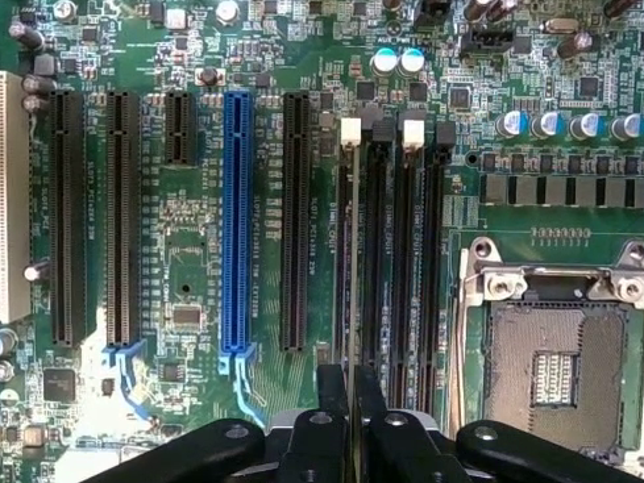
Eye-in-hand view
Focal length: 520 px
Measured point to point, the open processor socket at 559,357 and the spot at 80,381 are 17.6 centimetres apart.
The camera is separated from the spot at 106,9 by 18.0 centimetres.
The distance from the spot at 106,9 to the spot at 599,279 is 20.2 centimetres.
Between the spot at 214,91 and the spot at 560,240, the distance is 13.6 centimetres.
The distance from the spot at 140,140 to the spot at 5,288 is 6.9 centimetres.
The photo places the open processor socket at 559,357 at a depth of 19.1 centimetres.
